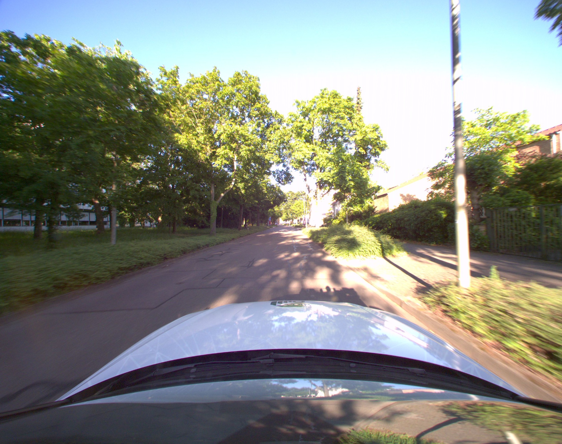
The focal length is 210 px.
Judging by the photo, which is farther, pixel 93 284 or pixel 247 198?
pixel 247 198

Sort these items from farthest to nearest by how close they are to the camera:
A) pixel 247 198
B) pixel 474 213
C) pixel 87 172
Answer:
pixel 247 198 → pixel 87 172 → pixel 474 213

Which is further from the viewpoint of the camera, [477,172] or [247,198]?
[247,198]

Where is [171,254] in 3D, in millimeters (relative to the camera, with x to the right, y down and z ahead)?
(-4977, 1461, 9244)

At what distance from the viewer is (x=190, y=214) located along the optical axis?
38659 mm

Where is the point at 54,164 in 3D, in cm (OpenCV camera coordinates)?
(-1146, -276, 1047)

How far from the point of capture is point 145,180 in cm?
1529

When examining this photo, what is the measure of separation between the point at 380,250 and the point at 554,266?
441cm

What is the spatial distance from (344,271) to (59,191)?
507 inches

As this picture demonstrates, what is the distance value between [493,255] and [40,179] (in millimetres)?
18919

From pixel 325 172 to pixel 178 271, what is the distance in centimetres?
977

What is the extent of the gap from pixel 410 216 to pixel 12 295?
1482 cm

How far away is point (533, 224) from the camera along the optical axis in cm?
791

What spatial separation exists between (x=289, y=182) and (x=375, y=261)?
76.8 feet

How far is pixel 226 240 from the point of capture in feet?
58.0

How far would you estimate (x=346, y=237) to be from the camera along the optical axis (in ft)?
31.9

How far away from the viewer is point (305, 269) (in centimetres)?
695

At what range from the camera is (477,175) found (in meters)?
8.42

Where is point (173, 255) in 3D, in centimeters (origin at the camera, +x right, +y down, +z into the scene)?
(-495, 152, 937)

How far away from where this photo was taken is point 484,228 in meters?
8.14

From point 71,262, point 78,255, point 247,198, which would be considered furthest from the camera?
point 247,198

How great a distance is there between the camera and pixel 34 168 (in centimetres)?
968

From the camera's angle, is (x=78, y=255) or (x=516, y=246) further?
(x=516, y=246)
